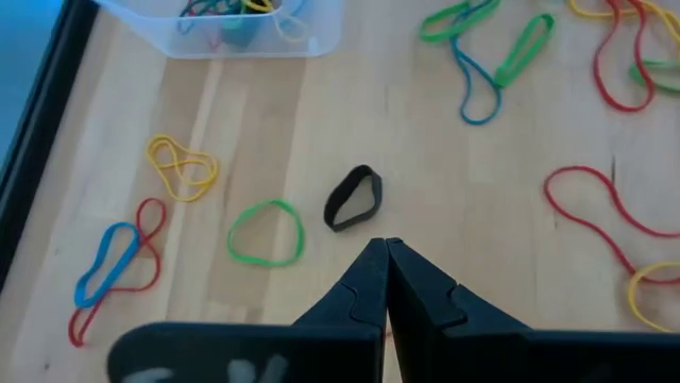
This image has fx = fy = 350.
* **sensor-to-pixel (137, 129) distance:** 31.5 cm
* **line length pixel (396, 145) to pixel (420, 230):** 6.9 cm
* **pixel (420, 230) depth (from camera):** 24.9 cm
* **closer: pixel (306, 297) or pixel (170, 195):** Pixel (306, 297)
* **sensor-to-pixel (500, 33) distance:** 27.9 cm
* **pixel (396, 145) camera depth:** 26.9 cm
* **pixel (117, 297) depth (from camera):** 27.5 cm
